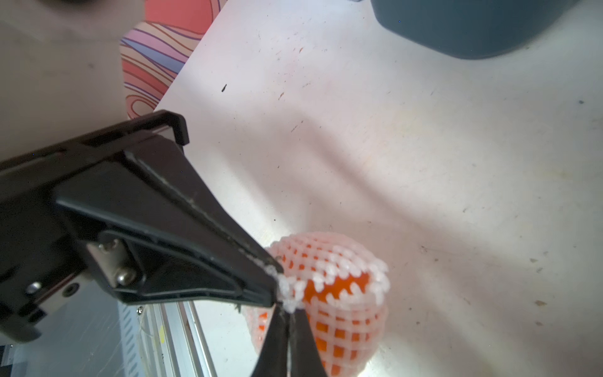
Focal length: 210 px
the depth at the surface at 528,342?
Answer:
Estimated at 109 mm.
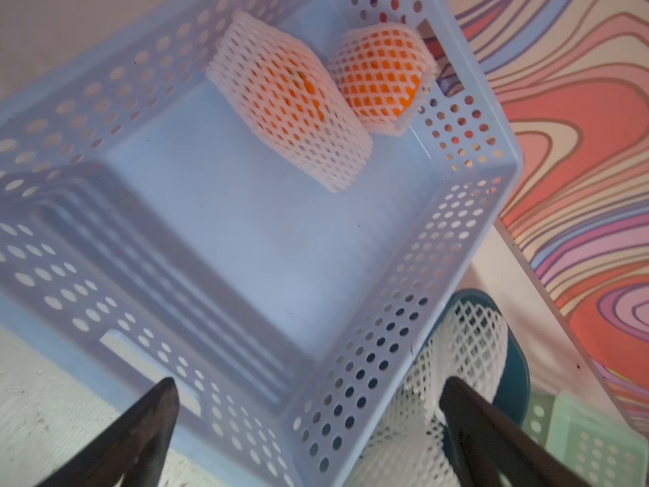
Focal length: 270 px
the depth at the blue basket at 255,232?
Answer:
Estimated at 231 mm.
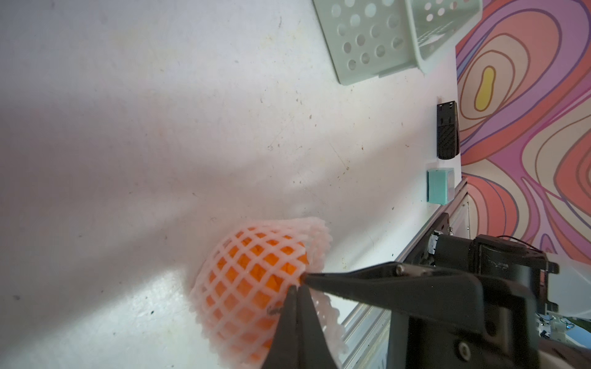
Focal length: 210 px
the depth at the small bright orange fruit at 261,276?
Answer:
Estimated at 106 mm.
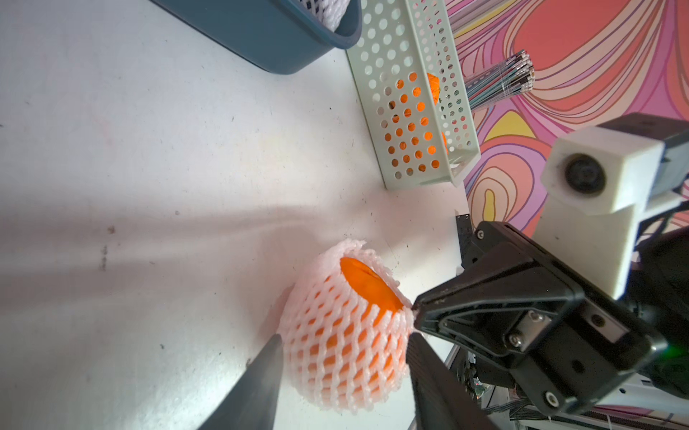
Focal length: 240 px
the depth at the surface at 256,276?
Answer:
Estimated at 150 mm.
